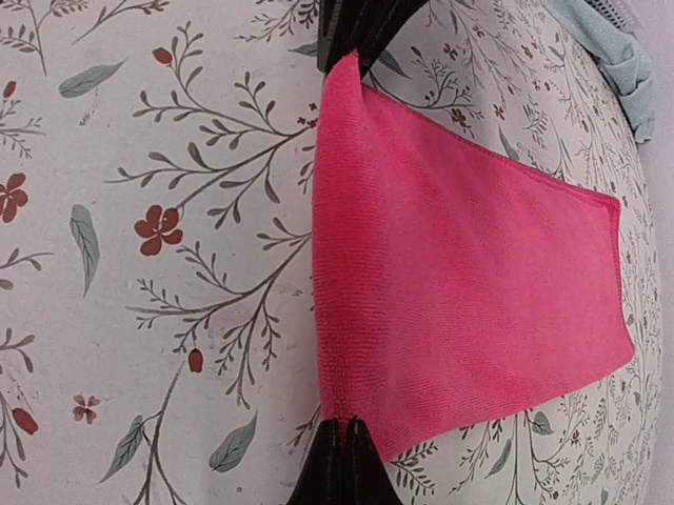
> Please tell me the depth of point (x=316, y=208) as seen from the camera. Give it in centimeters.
Roughly 12.0 cm
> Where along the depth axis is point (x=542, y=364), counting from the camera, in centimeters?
Roughly 18.1 cm
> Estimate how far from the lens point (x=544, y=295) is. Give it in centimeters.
Roughly 19.4 cm
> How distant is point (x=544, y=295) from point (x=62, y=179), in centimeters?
Roughly 25.0 cm
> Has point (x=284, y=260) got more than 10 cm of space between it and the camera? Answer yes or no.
Yes
